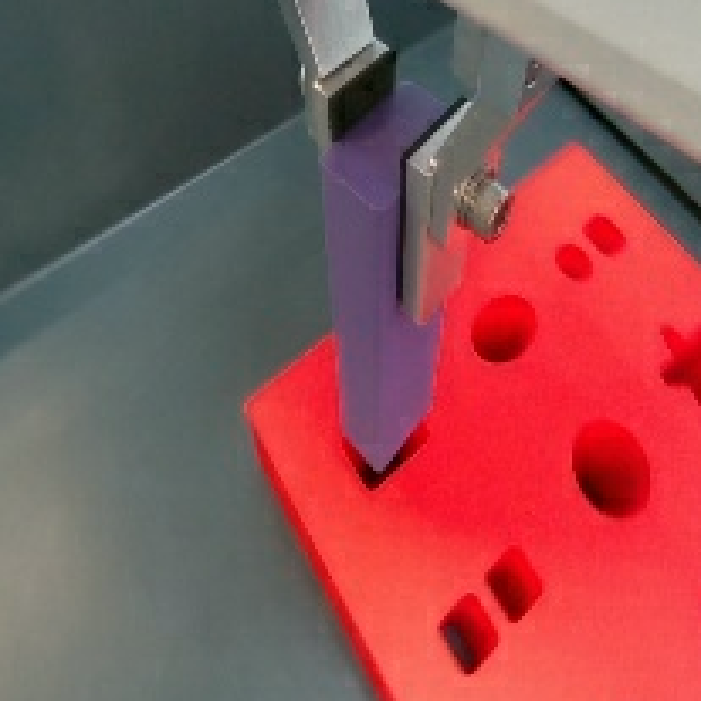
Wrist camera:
By what amount is the spot at pixel (93,265) deeper than the spot at pixel (645,553) in cm? Roughly is fine. Answer: 12 cm
Tell me the distance between the camera and the spot at pixel (384,238). Report lengths in cm. Roughly is fine. Answer: 13 cm
How much distance separates the camera from the spot at pixel (228,248) in cm? Roughly is fine. Answer: 34 cm
In this picture, how far from the camera is the spot at pixel (347,489) in cm? Roughly is fine. Answer: 23 cm
What's the depth to the spot at pixel (86,472) in cm? Roughly is fine. Answer: 28 cm
What is the direct line distance between the spot at pixel (228,248) and the spot at pixel (86,472) in cm? Roughly is fine. Answer: 13 cm
